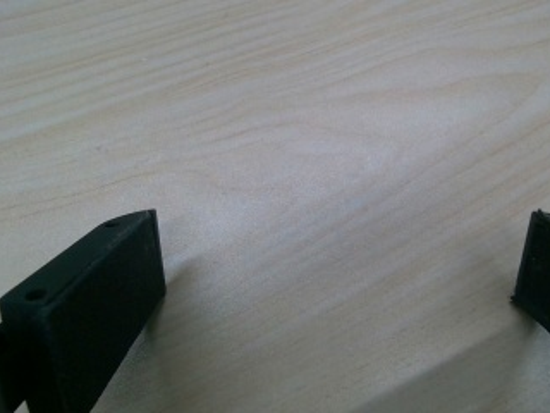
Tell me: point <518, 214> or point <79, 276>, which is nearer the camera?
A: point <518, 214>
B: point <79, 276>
B
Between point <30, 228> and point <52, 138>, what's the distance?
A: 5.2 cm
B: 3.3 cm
B
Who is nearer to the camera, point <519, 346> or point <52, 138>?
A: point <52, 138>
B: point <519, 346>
B
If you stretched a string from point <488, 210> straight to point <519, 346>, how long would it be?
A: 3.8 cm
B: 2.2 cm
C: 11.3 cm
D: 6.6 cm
A
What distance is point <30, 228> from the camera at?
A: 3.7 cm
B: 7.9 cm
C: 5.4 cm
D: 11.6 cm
D
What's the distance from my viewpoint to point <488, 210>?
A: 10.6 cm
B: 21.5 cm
A
